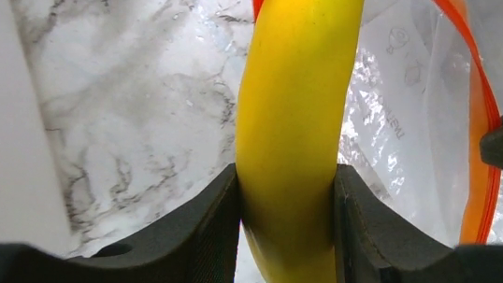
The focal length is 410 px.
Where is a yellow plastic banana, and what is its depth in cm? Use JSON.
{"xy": [301, 54], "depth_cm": 10.9}
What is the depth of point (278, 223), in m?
0.124
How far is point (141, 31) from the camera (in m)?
0.212
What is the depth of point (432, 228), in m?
0.254
